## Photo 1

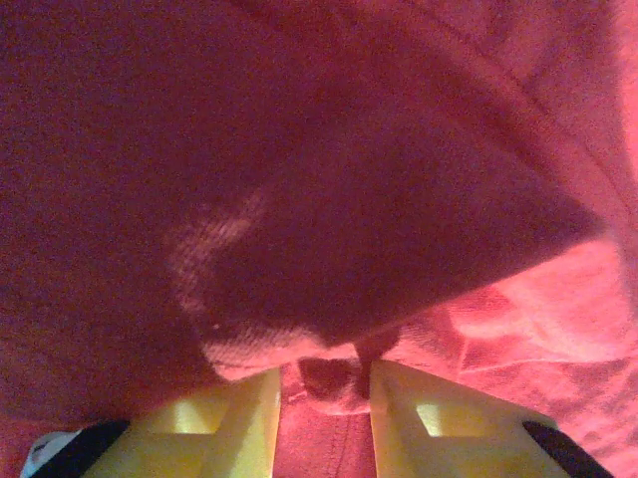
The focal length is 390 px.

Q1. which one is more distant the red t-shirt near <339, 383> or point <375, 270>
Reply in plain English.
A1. The more distant is the red t-shirt near <339, 383>.

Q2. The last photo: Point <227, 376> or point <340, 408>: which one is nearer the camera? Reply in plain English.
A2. It looks like point <227, 376> is nearer.

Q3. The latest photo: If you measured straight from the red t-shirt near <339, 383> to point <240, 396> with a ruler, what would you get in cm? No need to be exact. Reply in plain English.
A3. Around 4cm, point to point.

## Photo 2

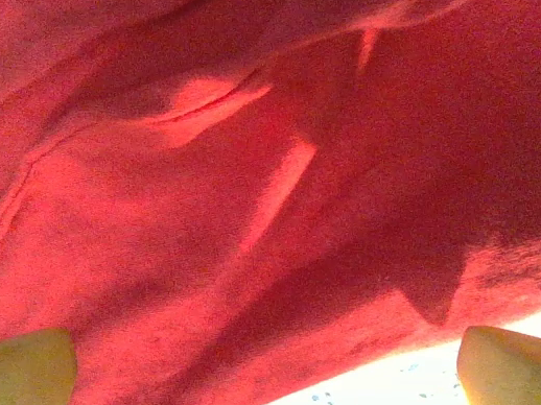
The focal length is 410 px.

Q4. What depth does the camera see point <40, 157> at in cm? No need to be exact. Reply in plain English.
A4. Close to 13cm.

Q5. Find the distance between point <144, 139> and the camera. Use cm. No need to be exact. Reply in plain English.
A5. Roughly 12cm.

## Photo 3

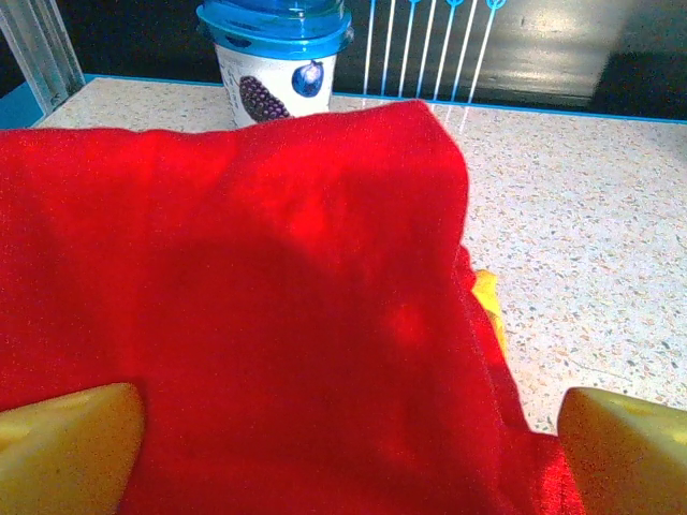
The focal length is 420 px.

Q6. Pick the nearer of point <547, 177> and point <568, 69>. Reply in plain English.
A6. Point <547, 177> is the nearer one.

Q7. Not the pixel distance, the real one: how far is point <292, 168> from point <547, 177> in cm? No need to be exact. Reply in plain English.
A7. About 29cm.

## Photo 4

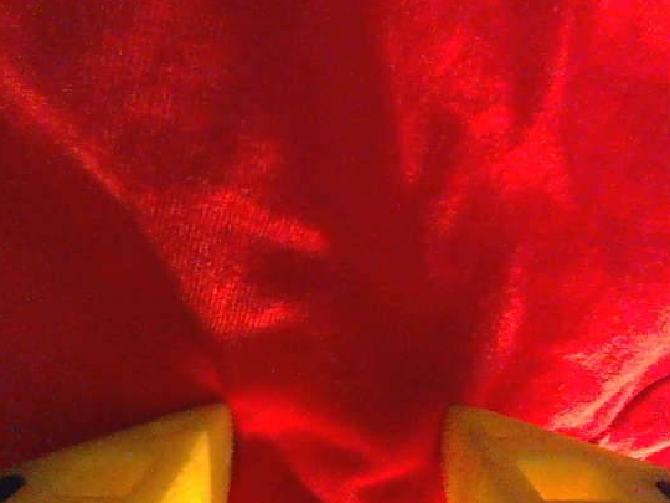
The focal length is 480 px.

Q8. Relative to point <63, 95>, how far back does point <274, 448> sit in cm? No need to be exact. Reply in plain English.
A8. Point <274, 448> is 3cm farther back.

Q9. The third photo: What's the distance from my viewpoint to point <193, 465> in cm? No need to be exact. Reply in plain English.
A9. Maybe 9cm.

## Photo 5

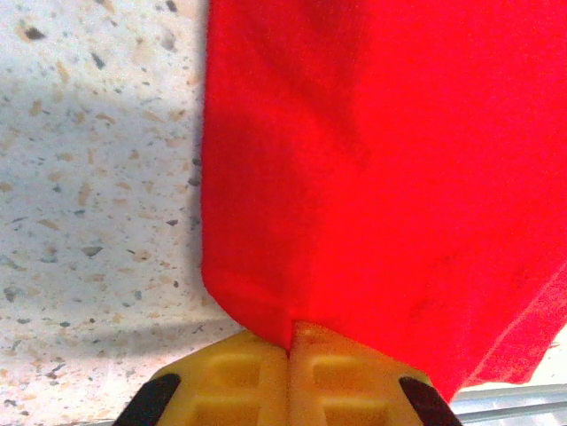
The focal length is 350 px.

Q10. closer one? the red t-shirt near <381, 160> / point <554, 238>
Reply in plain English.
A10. That would be the red t-shirt near <381, 160>.

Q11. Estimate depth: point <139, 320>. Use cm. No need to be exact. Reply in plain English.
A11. 8cm from the camera.

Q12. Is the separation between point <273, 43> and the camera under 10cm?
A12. Yep

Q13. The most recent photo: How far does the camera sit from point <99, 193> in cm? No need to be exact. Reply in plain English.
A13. Roughly 7cm from the viewpoint.

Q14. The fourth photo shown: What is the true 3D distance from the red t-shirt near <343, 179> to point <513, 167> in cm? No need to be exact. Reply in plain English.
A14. Close to 3cm.

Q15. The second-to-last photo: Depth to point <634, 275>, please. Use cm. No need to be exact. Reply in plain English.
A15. Around 9cm.

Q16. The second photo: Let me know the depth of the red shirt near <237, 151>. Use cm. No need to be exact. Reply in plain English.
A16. I'd estimate 12cm.

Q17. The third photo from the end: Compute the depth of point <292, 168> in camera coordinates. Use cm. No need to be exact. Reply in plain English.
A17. Point <292, 168> sits about 9cm away.

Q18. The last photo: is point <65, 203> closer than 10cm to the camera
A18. Yep

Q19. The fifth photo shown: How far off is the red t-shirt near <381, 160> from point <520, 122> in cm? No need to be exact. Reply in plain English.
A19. Approximately 4cm.

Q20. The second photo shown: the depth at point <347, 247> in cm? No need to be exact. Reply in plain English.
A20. Approximately 11cm.

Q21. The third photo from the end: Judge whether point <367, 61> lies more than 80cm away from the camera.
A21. Nope

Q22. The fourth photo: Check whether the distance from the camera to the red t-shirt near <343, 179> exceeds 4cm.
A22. Yep

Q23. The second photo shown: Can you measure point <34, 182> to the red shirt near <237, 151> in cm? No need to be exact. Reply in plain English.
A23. Around 7cm, point to point.

